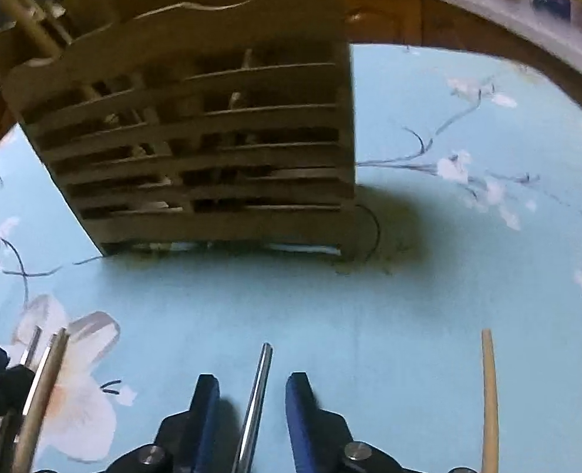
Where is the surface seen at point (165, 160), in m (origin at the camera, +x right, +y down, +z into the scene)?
(-0.047, -0.030, 0.131)

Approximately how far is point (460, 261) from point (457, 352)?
1.77 inches

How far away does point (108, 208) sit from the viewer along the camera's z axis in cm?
15.4

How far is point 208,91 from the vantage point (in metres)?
0.11

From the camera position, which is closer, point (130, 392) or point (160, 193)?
point (130, 392)

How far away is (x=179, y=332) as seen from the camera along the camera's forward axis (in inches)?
5.36

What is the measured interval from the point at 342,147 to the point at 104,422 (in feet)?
0.44

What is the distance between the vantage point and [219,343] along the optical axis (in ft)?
0.43

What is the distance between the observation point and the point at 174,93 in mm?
112

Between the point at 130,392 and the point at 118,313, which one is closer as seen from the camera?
the point at 130,392

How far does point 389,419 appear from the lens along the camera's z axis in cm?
10.4

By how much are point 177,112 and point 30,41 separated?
8.5 cm

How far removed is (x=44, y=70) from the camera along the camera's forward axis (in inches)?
4.02

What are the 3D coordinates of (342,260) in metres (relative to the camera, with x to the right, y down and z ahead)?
(0.022, 0.010, 0.155)

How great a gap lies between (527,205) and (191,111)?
0.573ft

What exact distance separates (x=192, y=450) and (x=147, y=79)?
0.11m

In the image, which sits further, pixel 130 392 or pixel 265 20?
pixel 130 392

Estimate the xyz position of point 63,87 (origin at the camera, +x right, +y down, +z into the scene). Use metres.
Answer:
(-0.082, -0.060, 0.108)

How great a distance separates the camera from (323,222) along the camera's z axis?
5.76 inches

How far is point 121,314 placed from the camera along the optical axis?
14.5 centimetres

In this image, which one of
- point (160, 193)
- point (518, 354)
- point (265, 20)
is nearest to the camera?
point (265, 20)

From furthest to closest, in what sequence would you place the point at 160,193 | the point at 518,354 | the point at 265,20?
the point at 160,193
the point at 518,354
the point at 265,20

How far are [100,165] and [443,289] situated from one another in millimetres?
151
